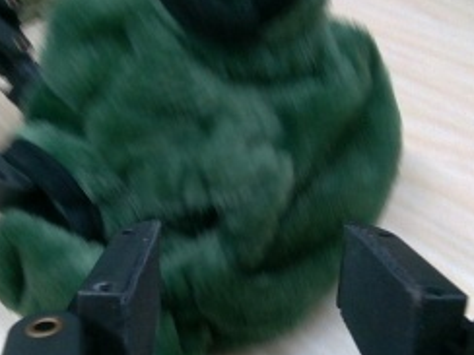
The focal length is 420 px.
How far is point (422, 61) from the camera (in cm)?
29.1
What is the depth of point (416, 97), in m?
0.268
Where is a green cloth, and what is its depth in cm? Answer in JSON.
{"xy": [228, 140], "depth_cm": 14.1}
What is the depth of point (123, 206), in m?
0.154
